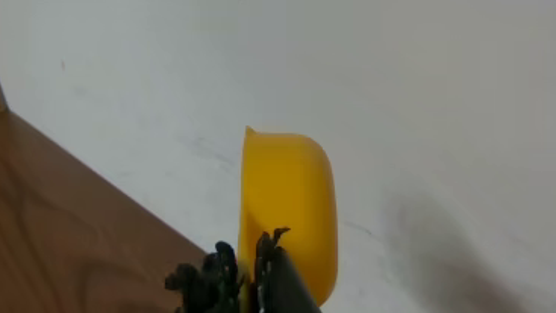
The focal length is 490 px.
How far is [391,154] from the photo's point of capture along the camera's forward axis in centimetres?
29.4

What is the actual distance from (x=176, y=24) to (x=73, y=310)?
0.989 ft

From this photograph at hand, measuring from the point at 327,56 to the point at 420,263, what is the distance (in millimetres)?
141

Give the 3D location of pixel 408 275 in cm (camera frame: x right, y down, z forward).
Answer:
(8.3, 7.6, 33.2)

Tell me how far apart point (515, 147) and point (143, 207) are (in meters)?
0.475

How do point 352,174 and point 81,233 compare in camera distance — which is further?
point 81,233

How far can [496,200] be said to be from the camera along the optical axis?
26.0 centimetres

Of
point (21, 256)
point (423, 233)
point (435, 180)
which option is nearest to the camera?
point (435, 180)

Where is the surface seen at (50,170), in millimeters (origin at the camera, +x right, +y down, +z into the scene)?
(-339, 21, 709)

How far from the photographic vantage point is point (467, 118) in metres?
0.249

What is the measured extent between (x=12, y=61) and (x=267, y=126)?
598 millimetres

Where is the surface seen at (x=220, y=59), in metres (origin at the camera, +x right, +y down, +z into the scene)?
(-0.044, -0.074, 0.369)

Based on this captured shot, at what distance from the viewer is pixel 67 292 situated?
19.76 inches

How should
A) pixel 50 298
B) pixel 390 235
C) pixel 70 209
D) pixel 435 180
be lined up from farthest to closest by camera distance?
pixel 70 209
pixel 50 298
pixel 390 235
pixel 435 180

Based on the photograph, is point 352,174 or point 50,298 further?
point 50,298

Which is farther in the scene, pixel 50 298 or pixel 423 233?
pixel 50 298

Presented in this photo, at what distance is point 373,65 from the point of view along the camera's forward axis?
273mm

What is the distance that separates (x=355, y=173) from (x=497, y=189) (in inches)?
3.51

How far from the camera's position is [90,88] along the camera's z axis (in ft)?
1.892

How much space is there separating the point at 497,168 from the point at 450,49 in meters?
0.063

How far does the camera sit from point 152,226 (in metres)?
0.582

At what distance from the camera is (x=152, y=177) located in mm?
555

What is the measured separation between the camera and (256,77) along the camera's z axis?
34.8 cm
